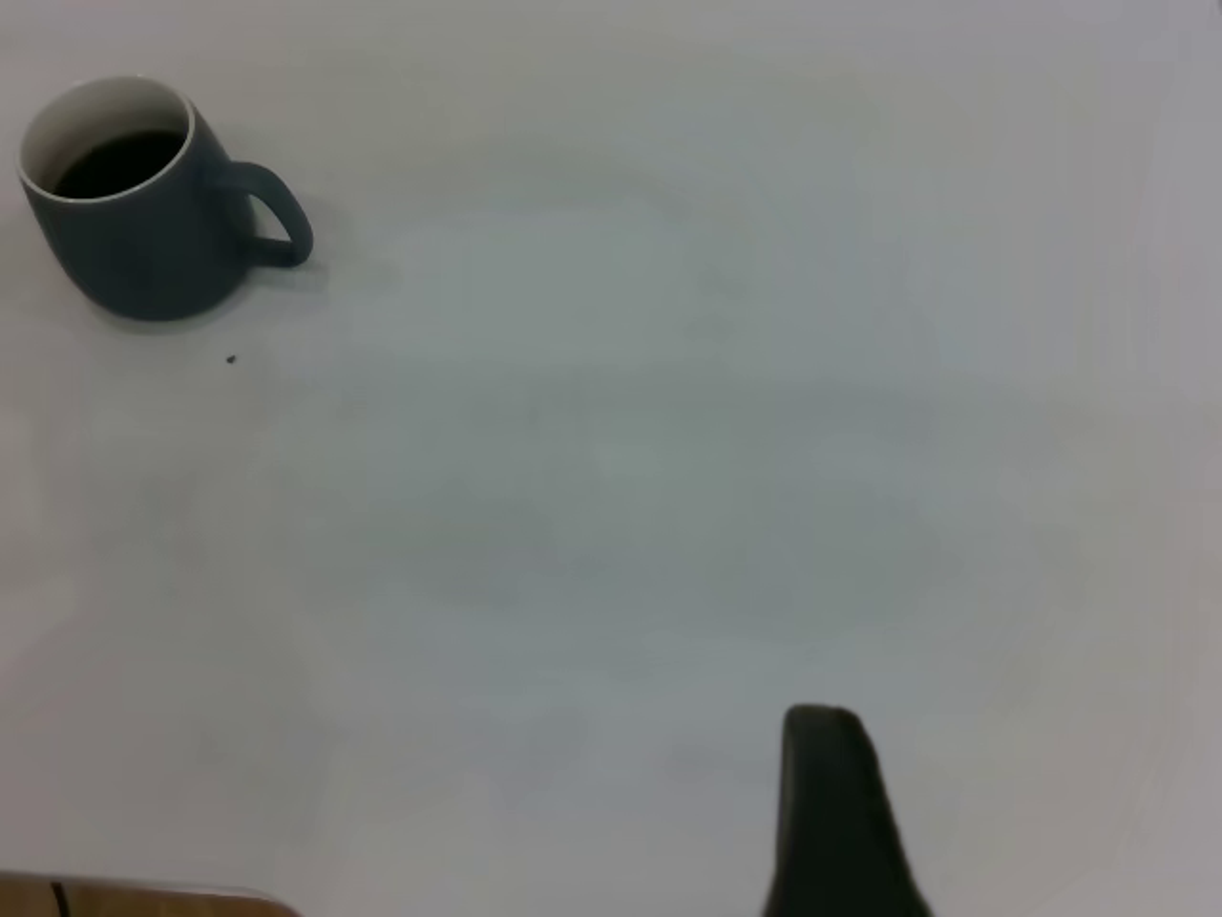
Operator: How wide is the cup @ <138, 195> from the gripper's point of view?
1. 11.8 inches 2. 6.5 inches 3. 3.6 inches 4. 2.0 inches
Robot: 3.
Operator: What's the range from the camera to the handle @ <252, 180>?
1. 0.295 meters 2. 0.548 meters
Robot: 2.
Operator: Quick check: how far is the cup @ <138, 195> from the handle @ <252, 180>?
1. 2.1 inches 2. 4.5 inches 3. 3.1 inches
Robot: 1.
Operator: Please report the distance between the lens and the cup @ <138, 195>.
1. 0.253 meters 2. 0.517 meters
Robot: 2.
